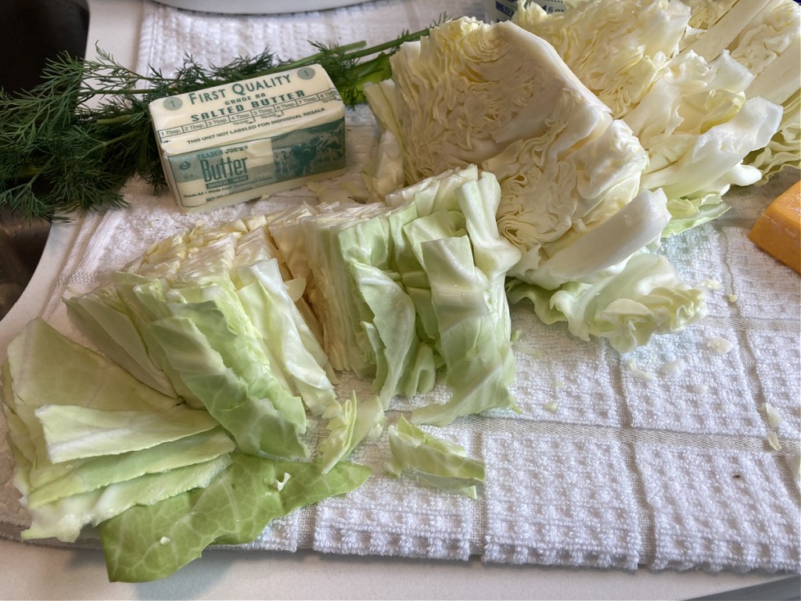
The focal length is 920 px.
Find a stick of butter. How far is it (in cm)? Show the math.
Location: (250, 137)
Edges: (162, 158), (344, 114)
Span in pixels = √((344 - 162)² + (158 - 114)²) = 187 px
Actual span ≈ 8.1 cm
Distance from the camera = focal length × actual span / span in pixels = 920 × 8.1 / 187 = 39.9 cm
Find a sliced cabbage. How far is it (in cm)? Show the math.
Location: (555, 146)
Edges: (407, 44), (702, 304)
Span in pixels = √((702 - 407)² + (304 - 44)²) = 393 px
Actual span ≈ 14.2 cm
Distance from the camera = focal length × actual span / span in pixels = 920 × 14.2 / 393 = 33.2 cm
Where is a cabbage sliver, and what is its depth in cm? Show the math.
Location: (215, 513)
Edges: (105, 557), (367, 468)
Span in pixels = √((367 - 105)² + (557 - 468)²) = 277 px
Actual span ≈ 8.8 cm
Distance from the camera = focal length × actual span / span in pixels = 920 × 8.8 / 277 = 29.2 cm
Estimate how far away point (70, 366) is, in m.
0.316
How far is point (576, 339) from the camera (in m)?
0.351
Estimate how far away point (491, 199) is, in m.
0.331
